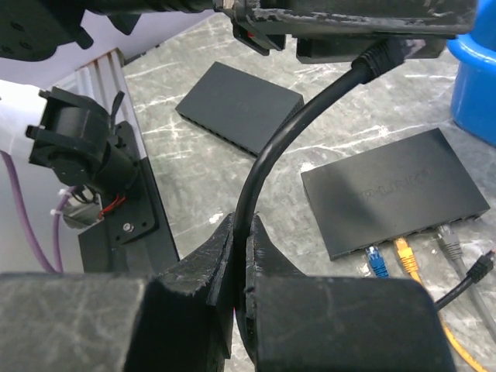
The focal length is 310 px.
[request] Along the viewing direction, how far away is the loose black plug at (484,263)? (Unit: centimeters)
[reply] Approximately 27.2cm.
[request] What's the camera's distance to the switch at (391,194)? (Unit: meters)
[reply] Looks like 0.314m.
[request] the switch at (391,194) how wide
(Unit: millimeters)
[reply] Approximately 99mm.
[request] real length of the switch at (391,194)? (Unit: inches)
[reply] It measures roughly 6.2in.
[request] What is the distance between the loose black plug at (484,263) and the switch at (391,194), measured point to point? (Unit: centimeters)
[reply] Straight line: 9.9cm.
